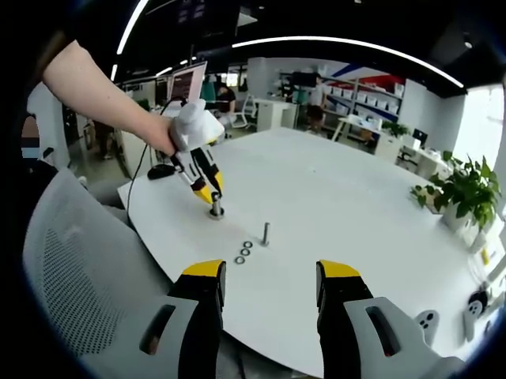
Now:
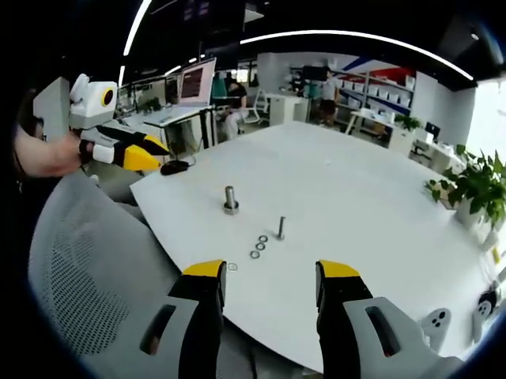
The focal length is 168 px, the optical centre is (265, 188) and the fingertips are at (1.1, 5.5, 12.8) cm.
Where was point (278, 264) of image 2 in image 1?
[264, 269]
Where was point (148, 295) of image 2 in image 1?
[138, 300]
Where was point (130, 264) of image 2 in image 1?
[119, 268]
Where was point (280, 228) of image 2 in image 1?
[264, 234]
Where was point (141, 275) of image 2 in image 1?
[129, 280]
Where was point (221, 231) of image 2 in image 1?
[207, 237]
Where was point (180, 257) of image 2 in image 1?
[166, 263]
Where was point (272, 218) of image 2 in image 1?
[257, 223]
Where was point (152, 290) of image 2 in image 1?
[142, 294]
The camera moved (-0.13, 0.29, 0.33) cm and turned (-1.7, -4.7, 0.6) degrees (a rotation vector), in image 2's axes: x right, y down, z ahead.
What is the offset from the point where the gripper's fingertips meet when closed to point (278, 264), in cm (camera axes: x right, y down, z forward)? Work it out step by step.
Match in image 1: (264, 269)
Lens distortion: small
Corrected for the turn = (264, 269) rotated by (1.7, 4.7, -0.6) degrees = (279, 263)
Shift in x = 279 - 278 = 1 px, too small to triangulate
Depth ≈ 28.1 cm
Right of the camera ≈ 2.5 cm
Down from the camera ≈ 13.8 cm
From the fingertips = (right, down, depth) - fingertips = (2.5, 13.8, 28.1) - (1.1, 5.5, 12.8) = (1.4, 8.3, 15.3) cm
Is that point where the fingertips would close? no
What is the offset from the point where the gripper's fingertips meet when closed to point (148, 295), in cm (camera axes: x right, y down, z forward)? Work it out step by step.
Match in image 1: (138, 300)
Lens distortion: too large to triangulate
Depth ≈ 18.4 cm
Right of the camera ≈ -19.6 cm
Down from the camera ≈ 18.1 cm
From the fingertips = (right, down, depth) - fingertips = (-19.6, 18.1, 18.4) - (1.1, 5.5, 12.8) = (-20.7, 12.6, 5.6) cm
Is that point where the fingertips would close? no
